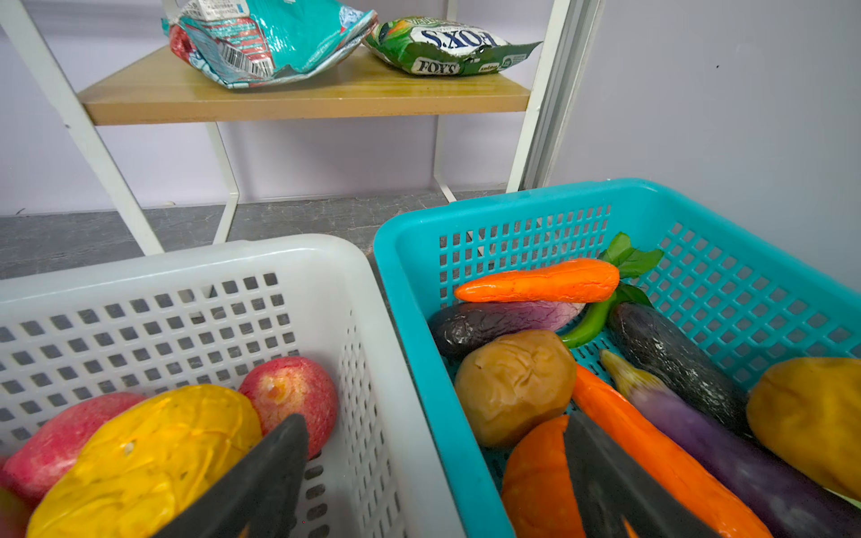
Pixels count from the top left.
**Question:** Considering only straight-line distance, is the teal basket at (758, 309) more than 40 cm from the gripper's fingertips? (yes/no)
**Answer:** No

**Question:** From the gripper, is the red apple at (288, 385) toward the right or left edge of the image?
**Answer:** Left

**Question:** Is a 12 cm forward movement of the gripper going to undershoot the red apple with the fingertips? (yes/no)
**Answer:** No

